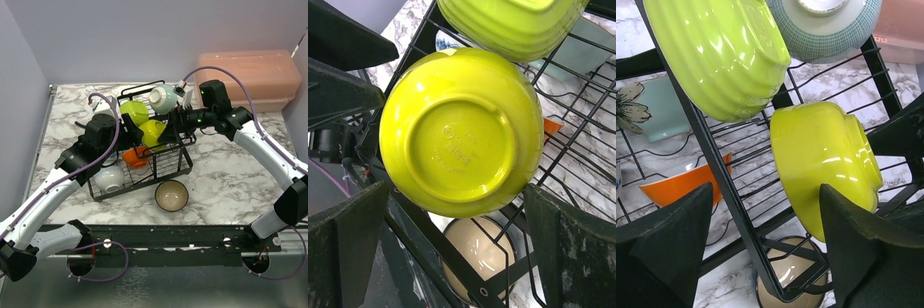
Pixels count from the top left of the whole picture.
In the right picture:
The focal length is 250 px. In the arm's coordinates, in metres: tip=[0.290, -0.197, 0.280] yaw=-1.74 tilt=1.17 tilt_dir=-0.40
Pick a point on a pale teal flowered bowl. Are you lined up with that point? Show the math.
Pale teal flowered bowl: at (659, 112)
Going straight down, the gripper lands at: (687, 206)
Gap right in the image ≈ -0.056 m
Gap up in the image ≈ 0.097 m
Image right, in the arm's axes = (cos(yaw), sin(yaw)) = (cos(-1.74), sin(-1.74)) = (-0.168, -0.986)
Image up, in the arm's axes = (-sin(yaw), cos(yaw)) = (0.986, -0.168)
Move = gap right × image right + gap up × image up = -0.056 × (-0.168, -0.986) + 0.097 × (0.986, -0.168) = (0.105, 0.039) m
Target = tip + move = (0.290, -0.197) + (0.105, 0.039) = (0.395, -0.158) m
Length of the move = √(0.105² + 0.039²) = 0.112 m
Lined up (within 0.02 m)? 0.112 ≥ 0.02, so no
